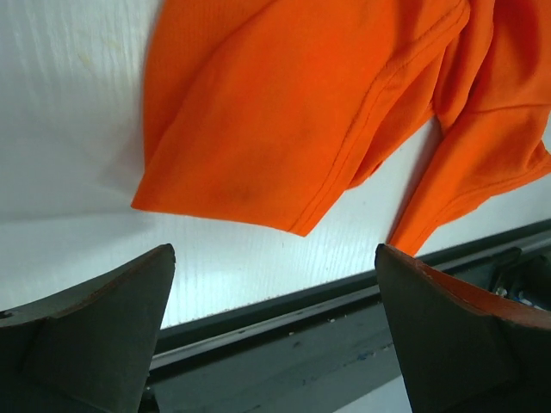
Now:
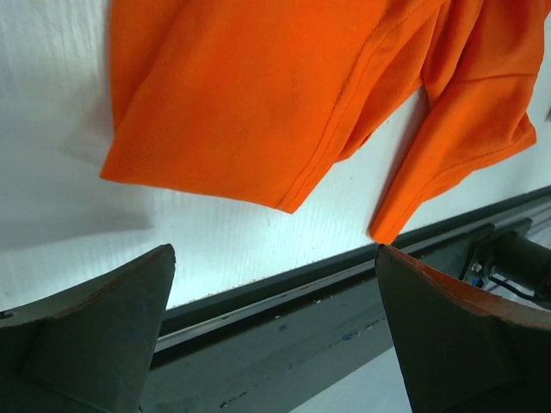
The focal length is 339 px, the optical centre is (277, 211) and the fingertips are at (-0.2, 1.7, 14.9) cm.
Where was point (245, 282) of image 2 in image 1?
[260, 299]
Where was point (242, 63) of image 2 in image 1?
[257, 105]
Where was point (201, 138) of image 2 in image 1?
[219, 171]
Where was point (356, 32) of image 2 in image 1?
[365, 72]
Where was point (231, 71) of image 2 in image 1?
[247, 113]
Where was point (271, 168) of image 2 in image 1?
[284, 195]
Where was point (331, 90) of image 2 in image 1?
[340, 125]
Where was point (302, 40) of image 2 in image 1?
[313, 82]
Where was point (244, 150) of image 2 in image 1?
[258, 181]
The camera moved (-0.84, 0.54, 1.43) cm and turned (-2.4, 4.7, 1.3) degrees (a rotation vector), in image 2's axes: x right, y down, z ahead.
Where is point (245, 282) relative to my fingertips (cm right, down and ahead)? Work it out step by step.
Same point in image 1: (260, 299)
Lens distortion: small
With the camera's turn undone = (260, 299) rotated by (2.4, -4.7, -1.3) degrees = (234, 285)
Parallax in x = 234 - 245 = -11 px
Pixels from centre = 234 - 277 = -43 px
Depth = (focal length * move right - pixels from centre * move ahead) / parallax = (339 * (-0.84) - (-43) * 1.43) / (-11) = (-284.76 - (-61.49)) / (-11) = -223.27 / (-11) = 20.3 cm
Right of the camera = (x - centre x) * depth / focal length = (245 - 277) * 20.3 / 339 = -1.9 cm
Down from the camera = (y - centre y) * depth / focal length = (282 - 211) * 20.3 / 339 = 4.3 cm
Offset = (right, down, depth) - fingertips = (-1.9, 4.3, 20.3) - (-0.2, 1.7, 14.9) = (-1.7, 2.6, 5.4) cm
Is that point where the fingertips would close? no
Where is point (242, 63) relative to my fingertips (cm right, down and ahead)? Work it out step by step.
Same point in image 1: (257, 105)
Lens distortion: small
With the camera's turn undone = (257, 105) rotated by (2.4, -4.7, -1.3) degrees = (226, 89)
Parallax in y = 89 - 63 = 26 px
Pixels from centre = 89 - 211 = -122 px
Depth = (focal length * move down - pixels from centre * move ahead) / parallax = (339 * 0.54 - (-122) * 1.43) / 26 = (183.06 - (-174.46)) / 26 = 357.52 / 26 = 13.8 cm
Right of the camera = (x - centre x) * depth / focal length = (242 - 277) * 13.8 / 339 = -1.4 cm
Down from the camera = (y - centre y) * depth / focal length = (63 - 211) * 13.8 / 339 = -6.0 cm
Offset = (right, down, depth) - fingertips = (-1.4, -6.0, 13.8) - (-0.2, 1.7, 14.9) = (-1.2, -7.7, -1.1) cm
Is that point where the fingertips would close? no
